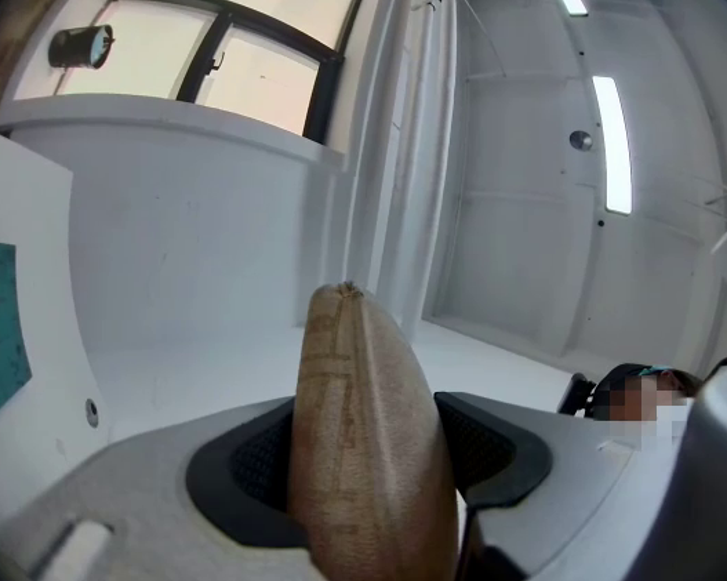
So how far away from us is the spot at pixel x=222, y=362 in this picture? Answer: 721 millimetres.
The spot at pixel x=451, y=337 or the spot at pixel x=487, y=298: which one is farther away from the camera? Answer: The spot at pixel x=487, y=298.
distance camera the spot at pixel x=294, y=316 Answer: 1171 millimetres.
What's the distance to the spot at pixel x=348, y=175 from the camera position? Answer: 1153 millimetres.
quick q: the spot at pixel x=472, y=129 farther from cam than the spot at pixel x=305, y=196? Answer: Yes.
